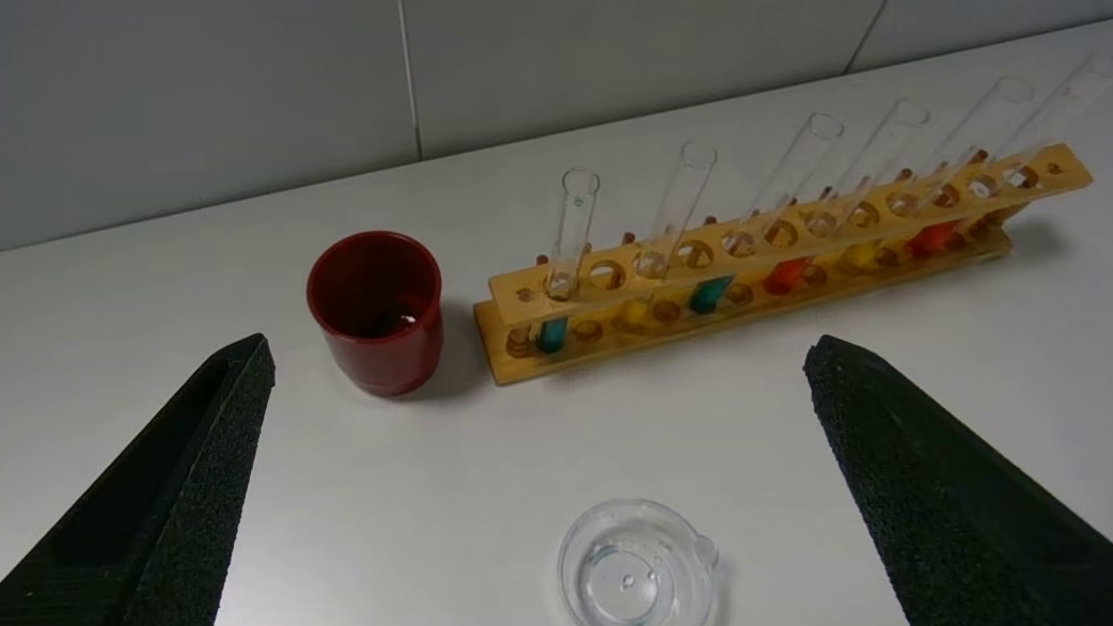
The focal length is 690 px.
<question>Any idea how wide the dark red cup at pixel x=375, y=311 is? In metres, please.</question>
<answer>0.082</answer>
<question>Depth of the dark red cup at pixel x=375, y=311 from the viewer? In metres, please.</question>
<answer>0.496</answer>
